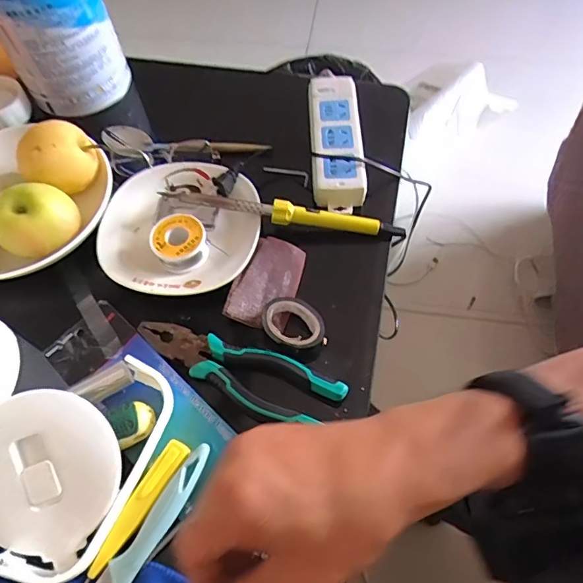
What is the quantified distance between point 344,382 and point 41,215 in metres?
0.32

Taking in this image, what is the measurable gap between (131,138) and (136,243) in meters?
0.14

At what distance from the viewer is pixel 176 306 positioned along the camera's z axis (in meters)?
0.45

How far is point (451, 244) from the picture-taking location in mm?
979

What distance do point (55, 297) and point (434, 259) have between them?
71.3cm

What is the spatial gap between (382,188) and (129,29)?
140.2 centimetres

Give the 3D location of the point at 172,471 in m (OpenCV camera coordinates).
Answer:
(-0.095, 0.143, 0.378)

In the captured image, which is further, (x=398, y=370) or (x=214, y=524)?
(x=398, y=370)

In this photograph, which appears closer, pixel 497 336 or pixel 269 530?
pixel 269 530

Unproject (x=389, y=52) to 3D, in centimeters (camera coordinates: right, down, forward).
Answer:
(23.6, -57.7, 114.8)

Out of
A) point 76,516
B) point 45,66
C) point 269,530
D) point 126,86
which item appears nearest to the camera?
point 269,530

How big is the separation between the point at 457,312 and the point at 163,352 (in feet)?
2.15

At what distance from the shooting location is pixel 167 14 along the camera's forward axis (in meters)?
1.47

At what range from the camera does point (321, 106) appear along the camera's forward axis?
0.55 metres

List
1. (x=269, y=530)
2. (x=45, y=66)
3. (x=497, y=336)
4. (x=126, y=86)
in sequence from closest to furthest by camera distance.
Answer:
(x=269, y=530) → (x=45, y=66) → (x=126, y=86) → (x=497, y=336)

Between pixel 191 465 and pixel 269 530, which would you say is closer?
pixel 269 530

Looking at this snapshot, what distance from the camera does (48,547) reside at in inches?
13.70

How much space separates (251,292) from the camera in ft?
1.50

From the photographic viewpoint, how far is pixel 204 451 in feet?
1.25

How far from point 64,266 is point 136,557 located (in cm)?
29.0

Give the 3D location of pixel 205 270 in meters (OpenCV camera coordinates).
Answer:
(-0.086, -0.022, 0.477)

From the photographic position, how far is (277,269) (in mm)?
465

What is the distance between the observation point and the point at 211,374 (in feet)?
1.36
